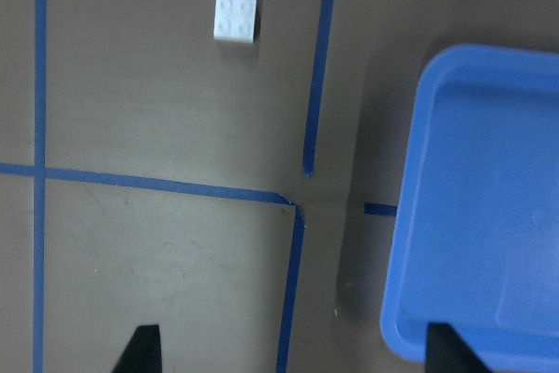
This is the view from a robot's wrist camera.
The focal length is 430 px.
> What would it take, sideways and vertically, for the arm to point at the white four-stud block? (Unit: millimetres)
Correction is 35 millimeters left and 170 millimeters up.
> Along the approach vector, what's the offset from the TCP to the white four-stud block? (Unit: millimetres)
218 millimeters from the fingertips.
